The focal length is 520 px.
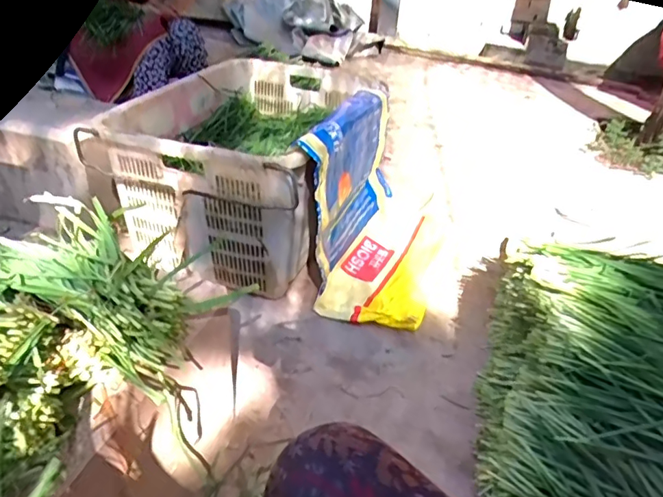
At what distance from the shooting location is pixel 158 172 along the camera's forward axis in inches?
41.07

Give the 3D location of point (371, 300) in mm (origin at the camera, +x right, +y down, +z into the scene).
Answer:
(91, 119, 1184)

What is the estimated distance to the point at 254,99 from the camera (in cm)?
149.4

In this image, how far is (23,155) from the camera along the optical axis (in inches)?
48.93

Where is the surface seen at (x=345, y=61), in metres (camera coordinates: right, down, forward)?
(0.068, -0.901, 2.507)

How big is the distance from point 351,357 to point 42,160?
0.865 metres

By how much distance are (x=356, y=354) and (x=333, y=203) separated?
0.316 metres

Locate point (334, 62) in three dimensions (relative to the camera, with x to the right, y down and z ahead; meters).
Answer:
(0.015, -0.887, 2.479)

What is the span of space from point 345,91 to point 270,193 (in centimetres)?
49.0

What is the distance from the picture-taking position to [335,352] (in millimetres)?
1072

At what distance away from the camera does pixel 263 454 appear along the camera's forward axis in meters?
0.859

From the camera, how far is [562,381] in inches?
28.91

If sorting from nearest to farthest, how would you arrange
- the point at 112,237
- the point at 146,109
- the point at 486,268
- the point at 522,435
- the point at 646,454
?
the point at 112,237 < the point at 646,454 < the point at 522,435 < the point at 146,109 < the point at 486,268

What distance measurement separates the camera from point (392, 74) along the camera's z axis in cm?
247.0

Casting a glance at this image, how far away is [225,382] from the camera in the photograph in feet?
2.659

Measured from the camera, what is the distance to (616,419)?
27.53 inches

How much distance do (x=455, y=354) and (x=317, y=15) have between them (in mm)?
2047

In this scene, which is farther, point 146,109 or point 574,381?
point 146,109

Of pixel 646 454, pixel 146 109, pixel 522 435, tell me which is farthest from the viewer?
pixel 146 109

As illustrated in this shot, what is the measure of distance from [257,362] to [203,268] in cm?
27.1

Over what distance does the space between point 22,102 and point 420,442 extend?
1.222m

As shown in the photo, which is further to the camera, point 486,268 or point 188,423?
point 486,268
